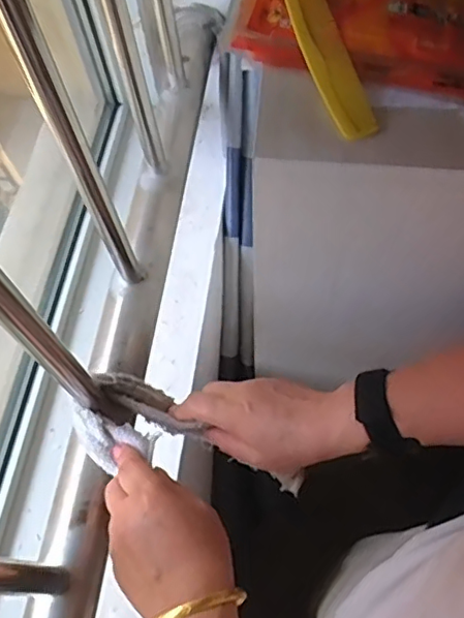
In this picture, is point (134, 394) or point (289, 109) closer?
point (289, 109)

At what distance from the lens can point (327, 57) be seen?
35.9 cm

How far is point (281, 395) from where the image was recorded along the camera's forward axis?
45.3 cm

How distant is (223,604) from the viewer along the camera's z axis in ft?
1.17

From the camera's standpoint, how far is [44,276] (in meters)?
0.66

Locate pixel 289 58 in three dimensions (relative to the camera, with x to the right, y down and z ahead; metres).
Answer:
(0.038, -0.164, 0.364)

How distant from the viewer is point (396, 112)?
354 mm

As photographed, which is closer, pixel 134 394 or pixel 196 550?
pixel 196 550

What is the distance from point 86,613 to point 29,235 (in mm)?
432

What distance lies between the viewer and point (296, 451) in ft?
1.42

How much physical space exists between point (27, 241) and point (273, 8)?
439 mm

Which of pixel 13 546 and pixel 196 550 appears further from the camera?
pixel 13 546

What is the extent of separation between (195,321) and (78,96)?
1.157ft

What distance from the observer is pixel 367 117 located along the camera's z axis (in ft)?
1.13

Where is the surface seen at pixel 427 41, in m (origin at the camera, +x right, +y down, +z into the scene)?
(0.127, -0.174, 0.358)

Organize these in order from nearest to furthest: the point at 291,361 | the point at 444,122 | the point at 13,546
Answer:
the point at 444,122 → the point at 13,546 → the point at 291,361

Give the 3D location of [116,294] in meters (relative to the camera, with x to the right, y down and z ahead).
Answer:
(-0.105, -0.014, 0.531)

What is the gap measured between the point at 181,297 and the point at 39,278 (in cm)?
15.9

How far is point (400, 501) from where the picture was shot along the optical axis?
1.00 metres

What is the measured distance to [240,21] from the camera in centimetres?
37.6

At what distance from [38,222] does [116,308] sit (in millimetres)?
246

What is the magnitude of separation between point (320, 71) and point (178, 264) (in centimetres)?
37.2

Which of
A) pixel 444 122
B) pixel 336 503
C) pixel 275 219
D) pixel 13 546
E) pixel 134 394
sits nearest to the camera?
pixel 444 122
